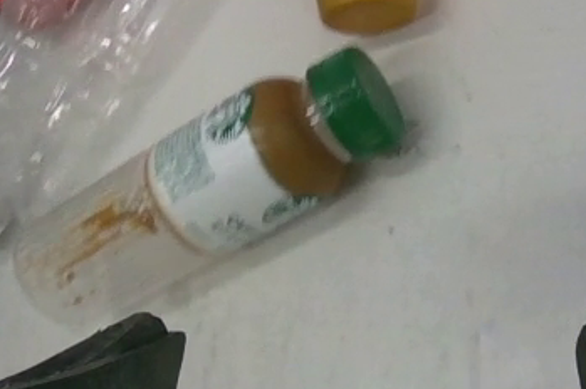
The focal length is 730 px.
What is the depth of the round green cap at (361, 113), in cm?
26.1
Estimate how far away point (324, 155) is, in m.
0.265
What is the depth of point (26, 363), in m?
0.360
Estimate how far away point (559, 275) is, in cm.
24.6
